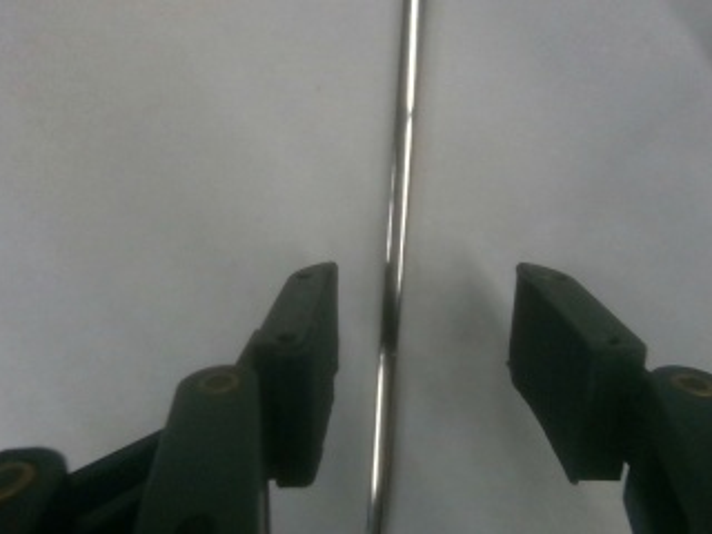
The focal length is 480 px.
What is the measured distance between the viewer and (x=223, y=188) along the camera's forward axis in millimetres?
127

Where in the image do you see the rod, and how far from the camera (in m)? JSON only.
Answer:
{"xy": [397, 212], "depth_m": 0.124}

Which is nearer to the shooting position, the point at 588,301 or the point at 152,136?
the point at 588,301

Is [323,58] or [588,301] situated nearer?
[588,301]

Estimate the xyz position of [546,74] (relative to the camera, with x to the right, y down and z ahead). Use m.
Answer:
(0.048, -0.049, 0.120)

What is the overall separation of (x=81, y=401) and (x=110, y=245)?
0.139 feet

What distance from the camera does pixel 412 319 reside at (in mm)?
125

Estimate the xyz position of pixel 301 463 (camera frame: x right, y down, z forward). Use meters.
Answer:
(-0.008, 0.030, 0.074)

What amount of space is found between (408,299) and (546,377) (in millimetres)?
48

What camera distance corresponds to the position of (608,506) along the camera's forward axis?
12.2cm

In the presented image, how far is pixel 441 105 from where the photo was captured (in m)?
0.12

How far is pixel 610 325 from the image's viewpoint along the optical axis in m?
0.07

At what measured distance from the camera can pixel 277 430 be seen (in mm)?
73

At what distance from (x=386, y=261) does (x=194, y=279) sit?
0.05 m

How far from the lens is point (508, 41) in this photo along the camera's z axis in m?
0.12

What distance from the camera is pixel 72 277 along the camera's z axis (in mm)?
130

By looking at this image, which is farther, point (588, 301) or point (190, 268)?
point (190, 268)

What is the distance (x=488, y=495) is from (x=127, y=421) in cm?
9.7
